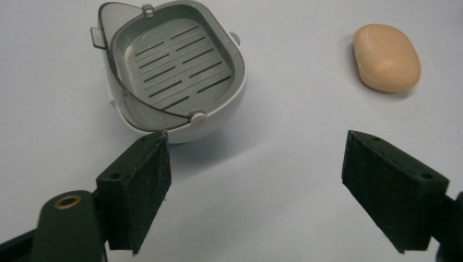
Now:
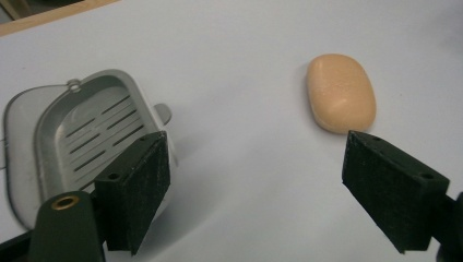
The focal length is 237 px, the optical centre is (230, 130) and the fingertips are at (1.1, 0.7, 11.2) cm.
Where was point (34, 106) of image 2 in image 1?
[114, 20]
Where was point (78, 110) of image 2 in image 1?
[147, 35]
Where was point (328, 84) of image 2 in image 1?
[377, 45]
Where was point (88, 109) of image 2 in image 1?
[157, 35]
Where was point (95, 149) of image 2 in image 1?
[165, 65]
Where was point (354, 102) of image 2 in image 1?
[400, 62]
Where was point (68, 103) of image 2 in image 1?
[138, 27]
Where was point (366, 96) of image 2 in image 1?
[412, 59]
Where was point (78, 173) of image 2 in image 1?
[148, 83]
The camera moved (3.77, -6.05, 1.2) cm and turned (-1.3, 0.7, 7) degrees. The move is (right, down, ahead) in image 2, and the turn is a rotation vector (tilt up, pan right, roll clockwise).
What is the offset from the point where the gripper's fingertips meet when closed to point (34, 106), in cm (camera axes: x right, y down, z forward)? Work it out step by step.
In image 1: (114, 20)
Lens distortion: small
Corrected for the turn = (114, 20) rotated by (1.3, -0.7, -7) degrees = (96, 28)
Disparity in y = 28 - 106 = -78 px
Pixels from centre = 28 - 130 = -102 px
Depth = (focal length * move down - pixels from centre * move ahead) / disparity = (237 * (-6.05) - (-102) * 1.2) / (-78) = (-1433.85 - (-122.4)) / (-78) = -1311.45 / (-78) = 16.8 cm
Right of the camera ≈ -14.1 cm
Down from the camera ≈ -1.7 cm
From the fingertips = (right, down, depth) - fingertips = (-14.1, -1.7, 16.8) - (1.1, 0.7, 11.2) = (-15.2, -2.4, 5.6) cm
Would closing now pinch that exact spot? no
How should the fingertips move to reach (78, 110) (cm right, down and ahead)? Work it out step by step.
In image 1: (147, 35)
Lens distortion: small
Corrected for the turn = (147, 35) rotated by (1.3, -0.7, -7) degrees = (132, 39)
Disparity in y = 39 - 110 = -71 px
Pixels from centre = 39 - 130 = -91 px
Depth = (focal length * move down - pixels from centre * move ahead) / disparity = (237 * (-6.05) - (-91) * 1.2) / (-71) = (-1433.85 - (-109.2)) / (-71) = -1324.65 / (-71) = 18.7 cm
Right of the camera ≈ -12.2 cm
Down from the camera ≈ -1.6 cm
From the fingertips = (right, down, depth) - fingertips = (-12.2, -1.6, 18.7) - (1.1, 0.7, 11.2) = (-13.3, -2.3, 7.5) cm
Would closing now pinch that exact spot? no
